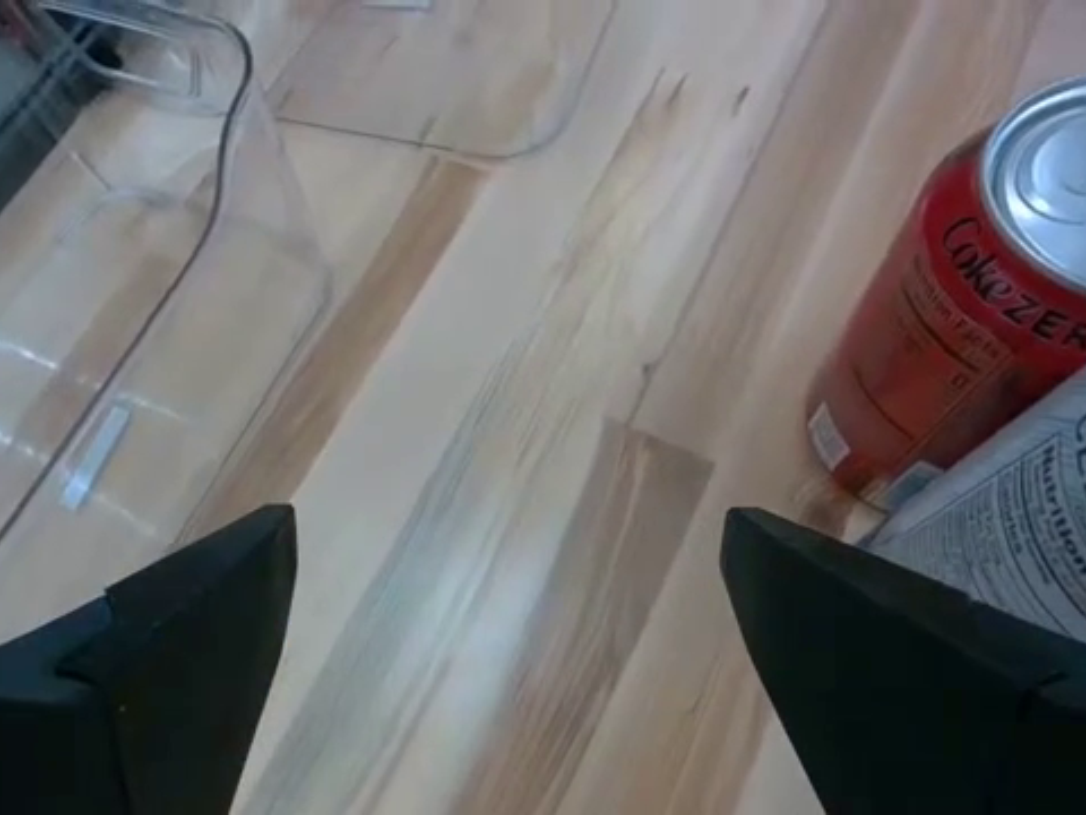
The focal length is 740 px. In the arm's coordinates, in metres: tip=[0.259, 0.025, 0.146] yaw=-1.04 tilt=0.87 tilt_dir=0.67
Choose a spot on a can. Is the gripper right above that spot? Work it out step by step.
Can: pixel (1016, 281)
Where the gripper would land: (550, 689)
Error right in the picture: about 0.097 m
Error up in the picture: about 0.052 m
Picture right, in the arm's axes = (cos(yaw), sin(yaw)) = (cos(-1.04), sin(-1.04)) = (0.506, -0.862)
Picture up, in the arm's axes = (-sin(yaw), cos(yaw)) = (0.862, 0.506)
Move = error right * picture right + error up * picture up = 0.097 * (0.506, -0.862) + 0.052 * (0.862, 0.506) = (0.094, -0.057) m
Target = tip + move = (0.259, 0.025) + (0.094, -0.057) = (0.353, -0.032) m
Distance to move = sqrt(0.094^2 + (-0.057)^2) = 0.110 m
Lined up (within 0.02 m)? 0.110 >= 0.02, so no
